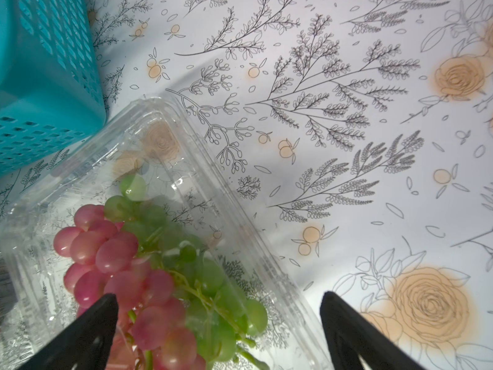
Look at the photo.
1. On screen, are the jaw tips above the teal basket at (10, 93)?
no
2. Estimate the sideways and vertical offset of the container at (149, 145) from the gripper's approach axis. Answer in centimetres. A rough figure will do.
6 cm to the left / 3 cm up
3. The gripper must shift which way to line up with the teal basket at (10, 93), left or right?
left
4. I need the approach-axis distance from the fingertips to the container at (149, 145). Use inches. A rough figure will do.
5 in
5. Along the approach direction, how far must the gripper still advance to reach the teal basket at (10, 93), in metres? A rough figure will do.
0.06 m
